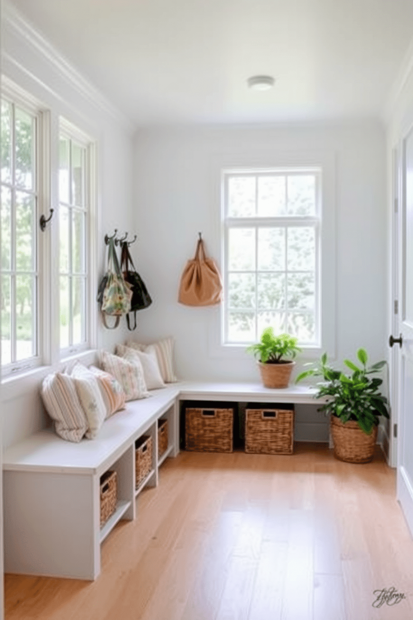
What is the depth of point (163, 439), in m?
3.824
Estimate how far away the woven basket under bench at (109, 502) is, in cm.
271.5
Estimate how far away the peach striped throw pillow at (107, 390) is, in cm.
321.5
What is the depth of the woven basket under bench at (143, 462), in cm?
323.4
